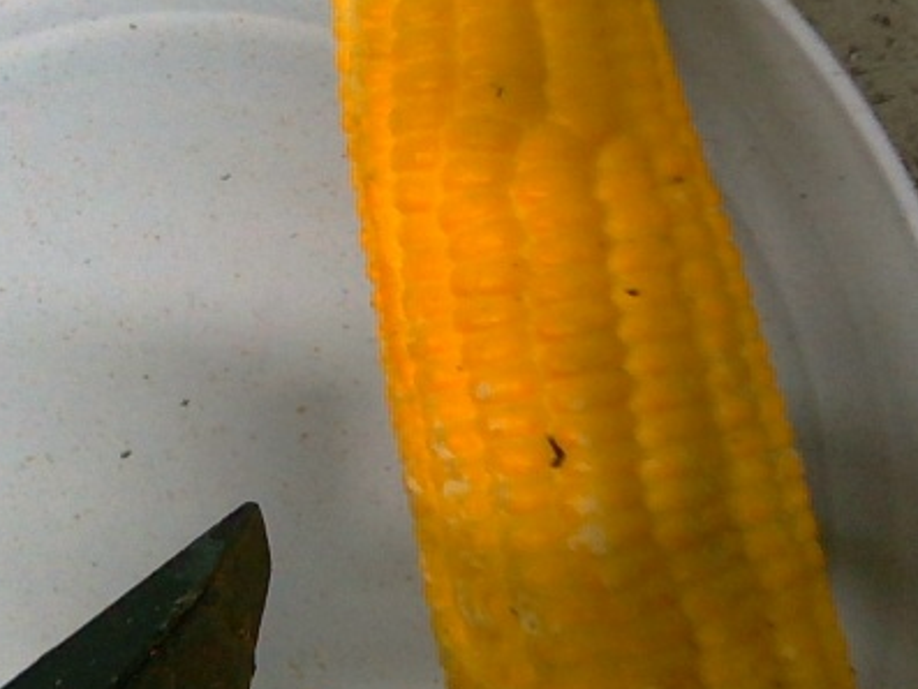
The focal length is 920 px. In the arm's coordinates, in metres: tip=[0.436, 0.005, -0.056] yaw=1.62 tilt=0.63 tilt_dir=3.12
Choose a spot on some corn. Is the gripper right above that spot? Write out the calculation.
Corn: at (639, 634)
Where the gripper would land: (628, 527)
Gap right in the image ≈ 0.001 m
Gap up in the image ≈ -0.010 m
Image right, in the arm's axes = (cos(yaw), sin(yaw)) = (cos(1.62), sin(1.62)) = (-0.049, 0.999)
Image up, in the arm's axes = (-sin(yaw), cos(yaw)) = (-0.999, -0.049)
Move = gap right · image right + gap up · image up = 0.001 · (-0.049, 0.999) + (-0.010) · (-0.999, -0.049) = (0.010, 0.001) m
Goal = tip + move = (0.436, 0.005) + (0.010, 0.001) = (0.446, 0.006) m
Length of the move = √(0.010² + 0.001²) = 0.010 m
Lined up (within 0.02 m)? 0.010 < 0.02, so yes
